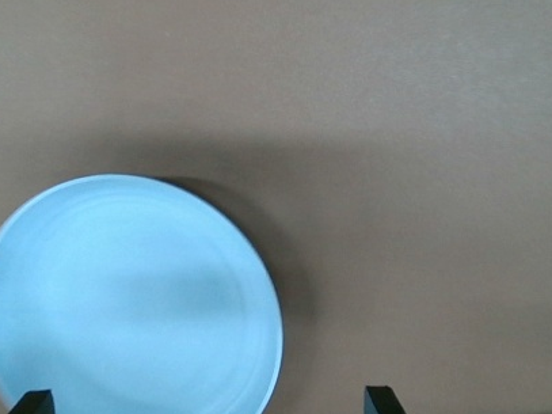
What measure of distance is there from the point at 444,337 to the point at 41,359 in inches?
10.32

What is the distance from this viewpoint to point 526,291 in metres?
0.30

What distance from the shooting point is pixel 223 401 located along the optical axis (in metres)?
0.33

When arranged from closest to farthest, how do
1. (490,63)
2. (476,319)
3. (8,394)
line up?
(490,63) < (476,319) < (8,394)

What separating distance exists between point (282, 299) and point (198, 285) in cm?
5.4

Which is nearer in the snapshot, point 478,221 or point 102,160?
point 478,221

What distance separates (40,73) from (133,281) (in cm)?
14.7

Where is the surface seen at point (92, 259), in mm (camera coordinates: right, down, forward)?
(-120, 35, 336)

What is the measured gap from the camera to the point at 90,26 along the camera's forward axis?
319mm

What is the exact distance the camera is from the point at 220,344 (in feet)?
1.08

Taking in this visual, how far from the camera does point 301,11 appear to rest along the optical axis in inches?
11.74

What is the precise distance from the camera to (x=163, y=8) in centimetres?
31.0

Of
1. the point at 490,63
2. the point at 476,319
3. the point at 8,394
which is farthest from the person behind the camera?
the point at 8,394

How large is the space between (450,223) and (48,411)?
0.24 metres

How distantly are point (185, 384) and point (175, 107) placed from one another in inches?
7.01

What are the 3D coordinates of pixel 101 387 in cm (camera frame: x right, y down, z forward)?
(-11.9, 12.2, 34.8)

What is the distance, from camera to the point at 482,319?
31.1 centimetres

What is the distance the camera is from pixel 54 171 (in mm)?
340

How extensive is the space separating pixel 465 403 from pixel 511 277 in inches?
3.23

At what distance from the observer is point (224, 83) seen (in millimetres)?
313

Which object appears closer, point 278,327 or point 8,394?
point 278,327

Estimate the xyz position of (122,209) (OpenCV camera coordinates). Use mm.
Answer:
(-97, 2, 325)
